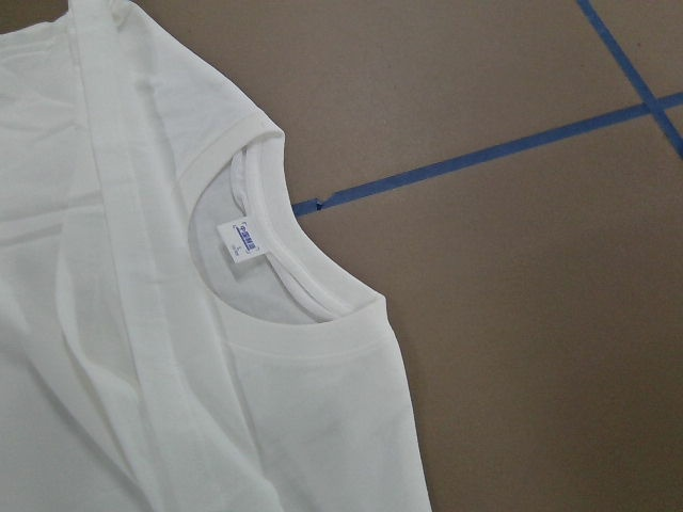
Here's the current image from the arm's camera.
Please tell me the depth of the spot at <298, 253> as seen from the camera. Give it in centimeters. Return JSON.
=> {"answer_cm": 32.9}
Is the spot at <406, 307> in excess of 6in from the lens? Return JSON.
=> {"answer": true}
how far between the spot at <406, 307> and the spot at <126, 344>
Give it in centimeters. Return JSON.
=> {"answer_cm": 17.7}
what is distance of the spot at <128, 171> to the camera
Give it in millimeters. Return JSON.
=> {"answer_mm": 356}
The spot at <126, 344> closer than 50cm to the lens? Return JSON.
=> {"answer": true}
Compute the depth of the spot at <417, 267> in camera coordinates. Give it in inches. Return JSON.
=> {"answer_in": 12.9}
